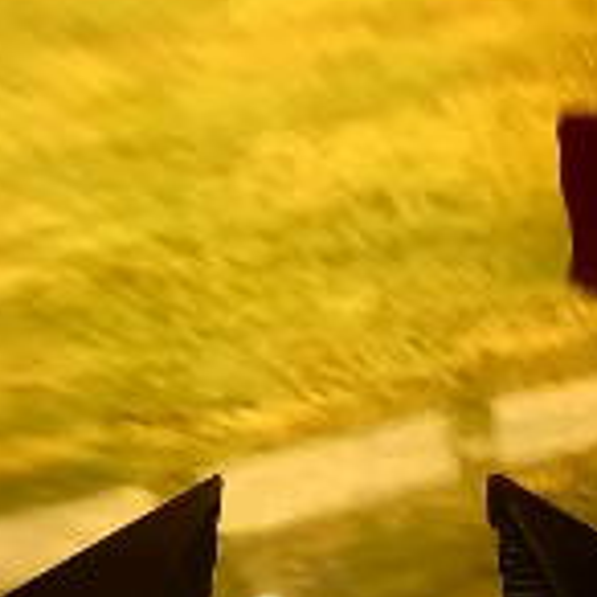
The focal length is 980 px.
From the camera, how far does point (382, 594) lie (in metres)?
0.32

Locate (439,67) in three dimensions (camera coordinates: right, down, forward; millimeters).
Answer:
(41, -67, 288)

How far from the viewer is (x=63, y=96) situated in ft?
0.89

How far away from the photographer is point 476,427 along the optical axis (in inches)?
12.22

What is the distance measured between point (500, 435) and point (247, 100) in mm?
131

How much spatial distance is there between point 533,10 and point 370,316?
10.2cm

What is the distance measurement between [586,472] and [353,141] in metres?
0.13

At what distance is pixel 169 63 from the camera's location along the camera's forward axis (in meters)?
0.28

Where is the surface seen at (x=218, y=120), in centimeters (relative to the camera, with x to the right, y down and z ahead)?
(-2.2, -5.0, 28.0)

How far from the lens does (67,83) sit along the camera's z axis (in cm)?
27.2

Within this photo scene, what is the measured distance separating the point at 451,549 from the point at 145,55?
0.18 meters

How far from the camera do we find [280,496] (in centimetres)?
30.4

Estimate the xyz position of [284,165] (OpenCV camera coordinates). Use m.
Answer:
(-0.004, -0.038, 0.286)

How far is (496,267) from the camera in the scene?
0.30 meters

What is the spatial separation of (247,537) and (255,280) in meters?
0.08

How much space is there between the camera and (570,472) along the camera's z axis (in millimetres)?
319

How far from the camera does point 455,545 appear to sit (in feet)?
1.04
